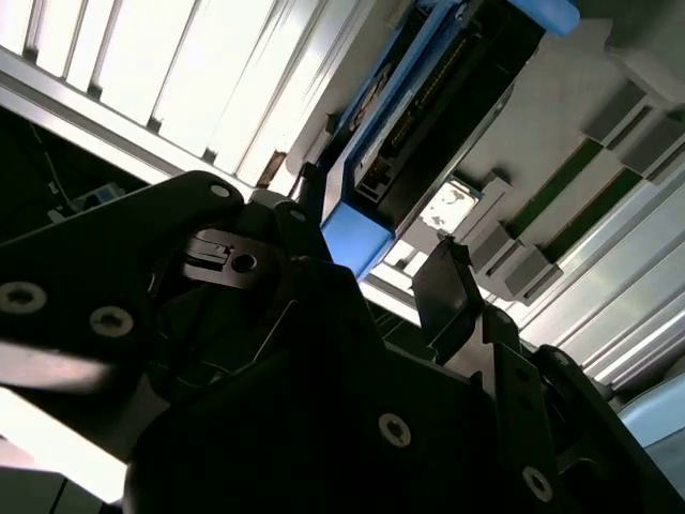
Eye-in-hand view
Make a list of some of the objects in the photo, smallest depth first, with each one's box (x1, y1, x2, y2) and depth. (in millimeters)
1. light blue plastic part: [322, 201, 395, 279], 136 mm
2. light blue plastic part: [619, 374, 685, 448], 348 mm

